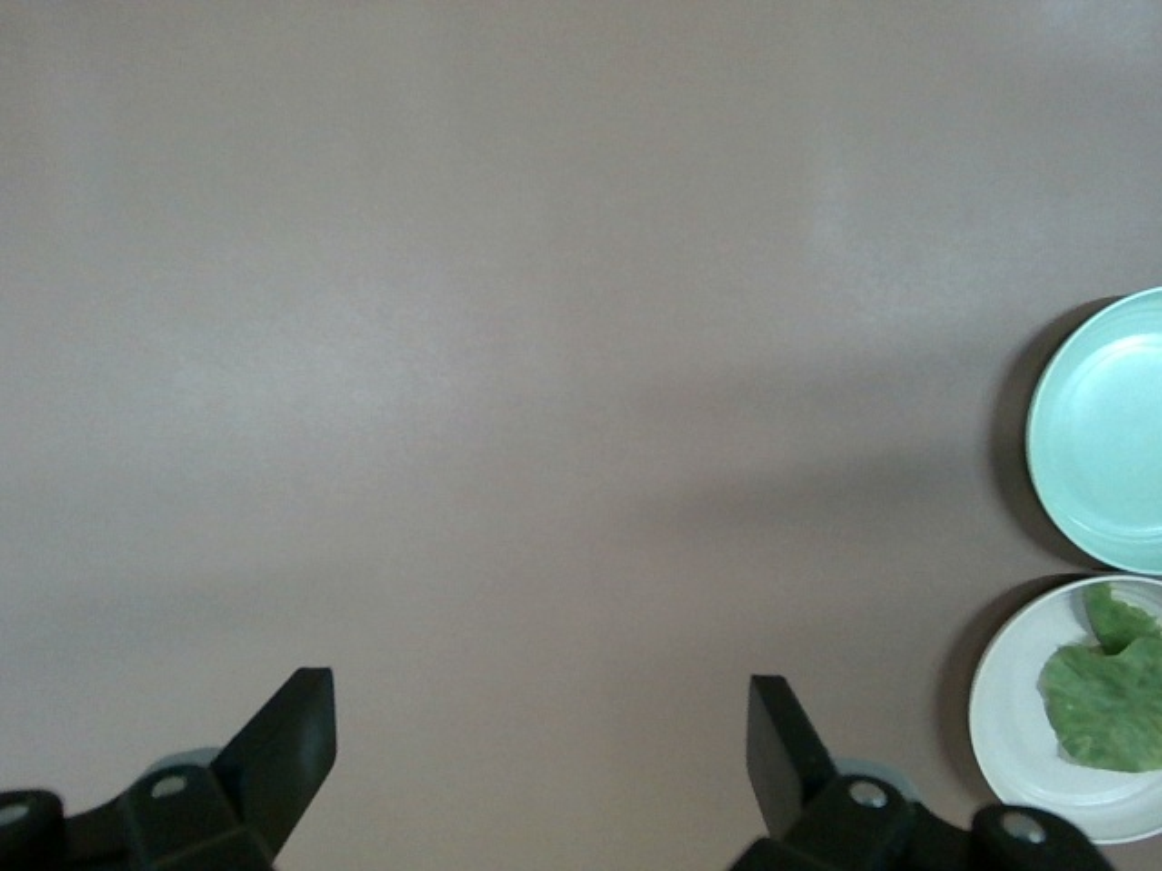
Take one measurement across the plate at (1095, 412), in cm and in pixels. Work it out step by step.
Actual size: about 16.5 cm
Opposite edges: (1093, 316), (1093, 556)
Size in the image = 556 - 316 = 240 px
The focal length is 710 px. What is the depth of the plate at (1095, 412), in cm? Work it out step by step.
Distance from the camera = focal length * actual size / size in the image = 710 * 16.5 / 240 = 48.8 cm
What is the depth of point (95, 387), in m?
0.491
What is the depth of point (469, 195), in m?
0.479
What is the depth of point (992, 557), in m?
0.506
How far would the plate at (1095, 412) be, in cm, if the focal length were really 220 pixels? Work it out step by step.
Distance from the camera = focal length * actual size / size in the image = 220 * 16.5 / 240 = 15.1 cm
